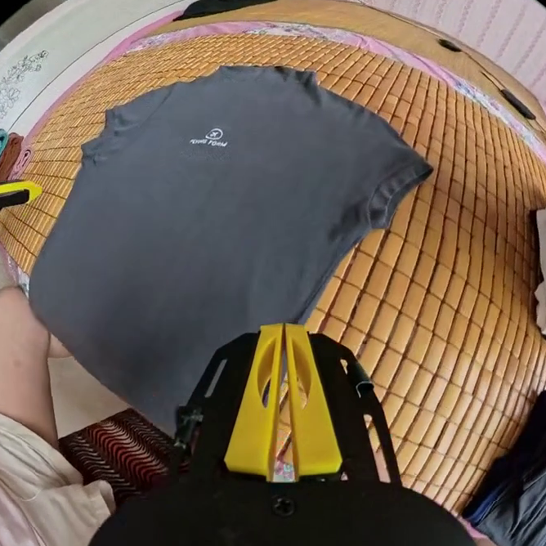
how far away is the woven bamboo mat at (463,252) from the camera in this shot
[meters] 0.235
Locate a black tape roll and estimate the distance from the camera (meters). Not in frame
Give me the depth of the spot at pixel (277,130). [meters] 0.315
distance camera the spot at pixel (261,175)
[meters] 0.284
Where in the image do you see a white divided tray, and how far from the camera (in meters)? Not in this picture
